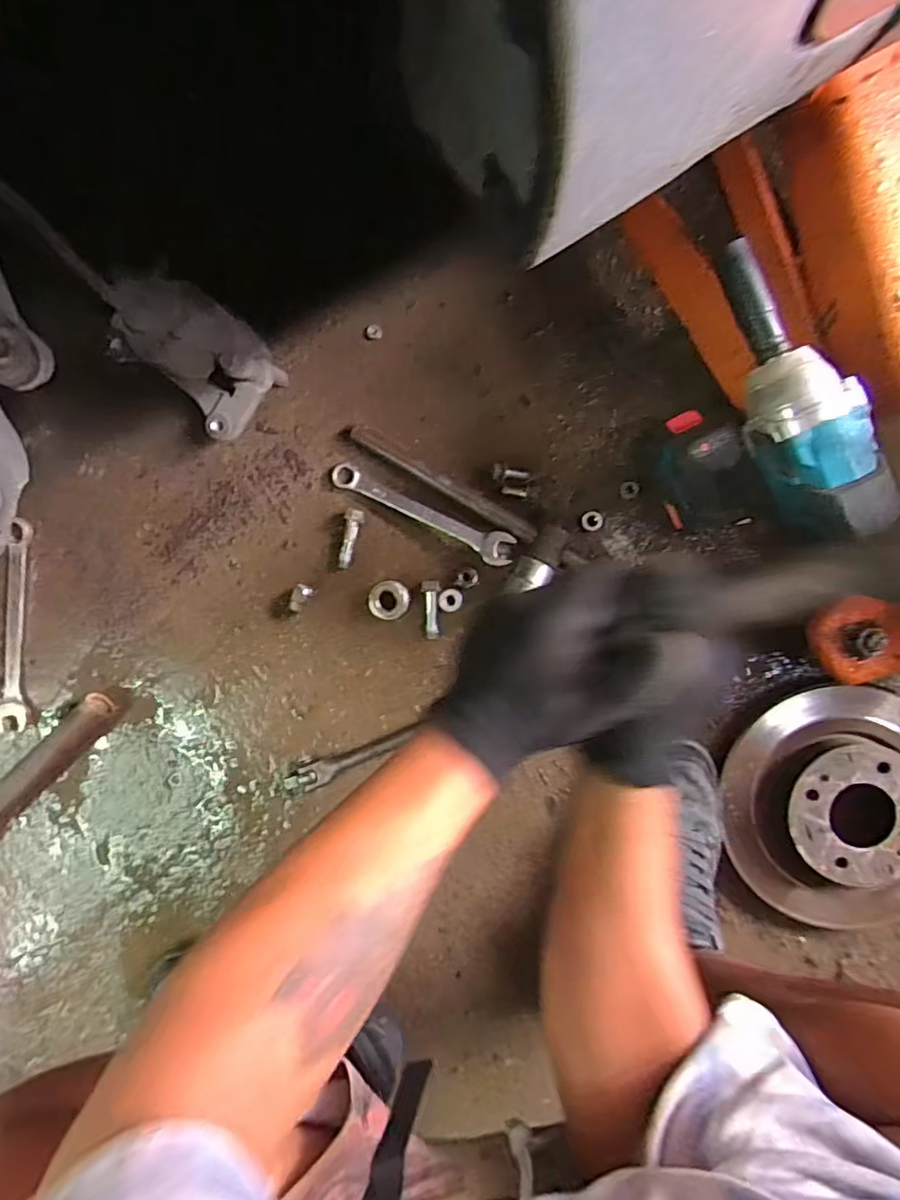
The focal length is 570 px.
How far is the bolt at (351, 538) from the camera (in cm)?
60.0
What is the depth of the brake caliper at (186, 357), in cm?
52.9
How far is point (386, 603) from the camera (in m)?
0.593
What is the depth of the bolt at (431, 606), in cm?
60.7
